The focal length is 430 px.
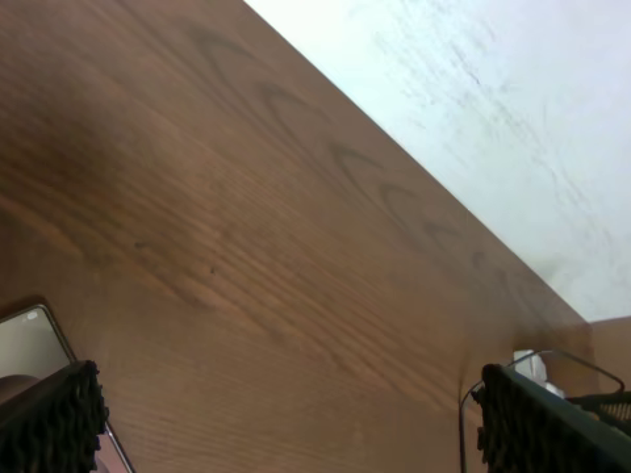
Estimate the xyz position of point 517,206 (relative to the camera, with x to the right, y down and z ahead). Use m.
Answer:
(0.340, -0.050, 0.728)

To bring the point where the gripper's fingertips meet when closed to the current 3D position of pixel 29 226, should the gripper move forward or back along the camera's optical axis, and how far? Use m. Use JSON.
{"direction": "forward", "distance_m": 0.165}

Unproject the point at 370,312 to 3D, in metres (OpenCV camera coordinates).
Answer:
(0.060, 0.084, 0.475)

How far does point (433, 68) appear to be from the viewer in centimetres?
52.8

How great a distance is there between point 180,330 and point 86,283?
0.074 metres

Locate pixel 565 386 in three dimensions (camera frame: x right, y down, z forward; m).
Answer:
(0.484, 0.291, 0.833)

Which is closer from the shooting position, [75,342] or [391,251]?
[75,342]

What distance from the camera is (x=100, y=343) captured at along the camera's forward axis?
0.271 meters

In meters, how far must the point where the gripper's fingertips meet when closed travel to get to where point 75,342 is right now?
0.223

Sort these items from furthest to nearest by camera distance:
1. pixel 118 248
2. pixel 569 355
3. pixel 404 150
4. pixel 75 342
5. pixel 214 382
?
pixel 569 355
pixel 404 150
pixel 214 382
pixel 118 248
pixel 75 342

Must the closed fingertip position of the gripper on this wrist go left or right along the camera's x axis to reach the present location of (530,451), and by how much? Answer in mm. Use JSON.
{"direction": "right", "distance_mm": 43}

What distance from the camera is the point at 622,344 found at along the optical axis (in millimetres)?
991

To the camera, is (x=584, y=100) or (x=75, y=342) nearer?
(x=75, y=342)

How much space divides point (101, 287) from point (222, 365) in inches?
4.27

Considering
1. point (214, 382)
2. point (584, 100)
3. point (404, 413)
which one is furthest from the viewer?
point (584, 100)

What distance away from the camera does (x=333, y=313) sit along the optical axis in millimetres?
433

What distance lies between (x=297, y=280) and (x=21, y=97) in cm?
26.2

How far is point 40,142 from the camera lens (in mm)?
279

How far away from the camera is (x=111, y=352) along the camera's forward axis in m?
0.274

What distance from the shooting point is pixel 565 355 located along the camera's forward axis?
0.886m

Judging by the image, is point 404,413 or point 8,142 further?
point 404,413

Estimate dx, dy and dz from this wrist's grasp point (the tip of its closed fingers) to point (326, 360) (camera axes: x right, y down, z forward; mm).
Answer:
(14, 85, 313)

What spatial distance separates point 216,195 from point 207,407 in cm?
17.3

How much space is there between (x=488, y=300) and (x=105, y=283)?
598 mm

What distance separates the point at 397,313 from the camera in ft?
1.675

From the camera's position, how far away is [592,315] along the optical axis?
40.59 inches
